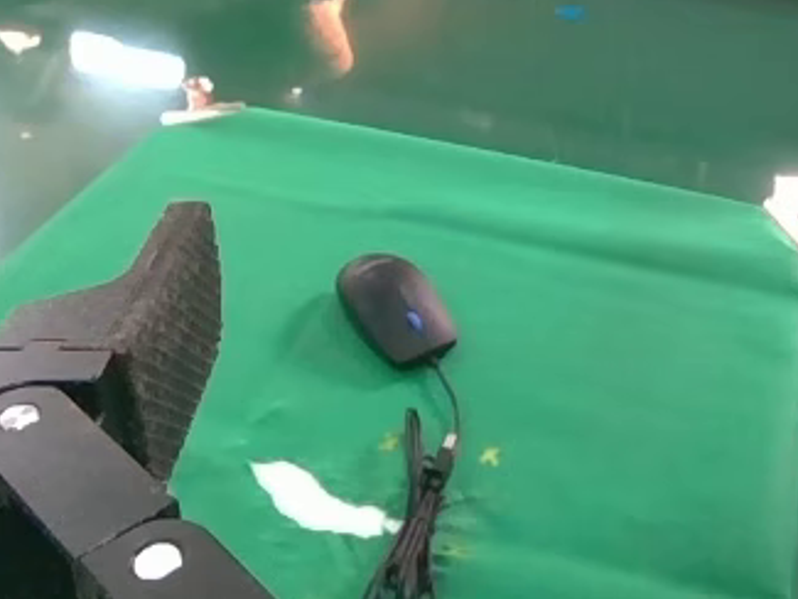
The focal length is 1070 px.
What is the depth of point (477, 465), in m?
0.644
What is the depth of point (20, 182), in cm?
229.3
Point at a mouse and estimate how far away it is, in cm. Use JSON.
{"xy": [399, 310], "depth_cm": 72.6}
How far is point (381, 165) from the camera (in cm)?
90.5
